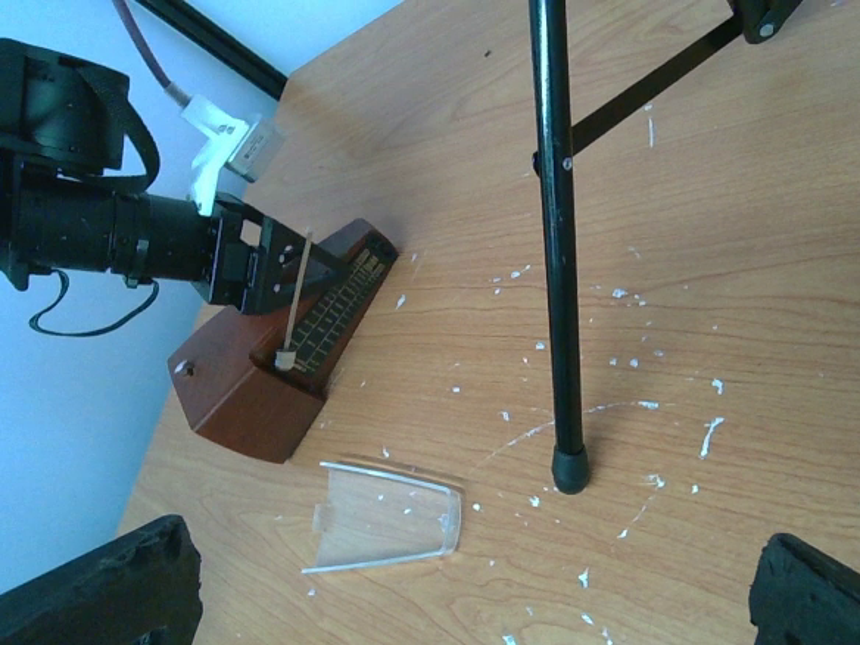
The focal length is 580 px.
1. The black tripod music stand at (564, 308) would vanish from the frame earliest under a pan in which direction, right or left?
left
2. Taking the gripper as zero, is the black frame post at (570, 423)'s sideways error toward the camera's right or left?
right
